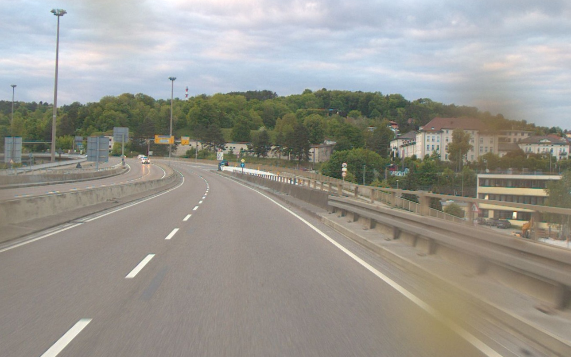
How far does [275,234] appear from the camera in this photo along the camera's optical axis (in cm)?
1764

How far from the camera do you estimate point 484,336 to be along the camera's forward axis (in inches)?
270

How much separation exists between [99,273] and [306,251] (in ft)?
15.1

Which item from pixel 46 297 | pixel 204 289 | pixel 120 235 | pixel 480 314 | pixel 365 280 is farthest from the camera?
pixel 120 235

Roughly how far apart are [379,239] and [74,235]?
7.30 m

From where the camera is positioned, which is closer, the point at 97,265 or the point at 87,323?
the point at 87,323

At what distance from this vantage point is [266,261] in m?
12.3

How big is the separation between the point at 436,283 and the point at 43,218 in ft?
45.1

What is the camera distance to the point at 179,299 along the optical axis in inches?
340

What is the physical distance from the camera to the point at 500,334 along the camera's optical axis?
6971 mm

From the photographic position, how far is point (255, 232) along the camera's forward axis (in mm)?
18215

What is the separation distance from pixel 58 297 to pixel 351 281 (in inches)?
158

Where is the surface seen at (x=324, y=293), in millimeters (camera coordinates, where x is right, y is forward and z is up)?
(500, 9169, -1403)

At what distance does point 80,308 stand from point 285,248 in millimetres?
7101

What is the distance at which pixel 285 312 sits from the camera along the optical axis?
25.8 ft

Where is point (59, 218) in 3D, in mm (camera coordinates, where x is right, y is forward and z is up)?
(-6656, 20853, -1125)

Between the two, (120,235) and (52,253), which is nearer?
(52,253)

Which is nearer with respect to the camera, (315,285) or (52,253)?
(315,285)

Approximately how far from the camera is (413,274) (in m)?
11.0

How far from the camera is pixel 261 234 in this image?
57.8 ft

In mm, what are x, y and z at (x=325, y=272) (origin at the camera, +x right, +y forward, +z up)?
(616, 11090, -1383)

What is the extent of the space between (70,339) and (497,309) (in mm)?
4355

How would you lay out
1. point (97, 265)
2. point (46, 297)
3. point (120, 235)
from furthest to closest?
point (120, 235) > point (97, 265) > point (46, 297)
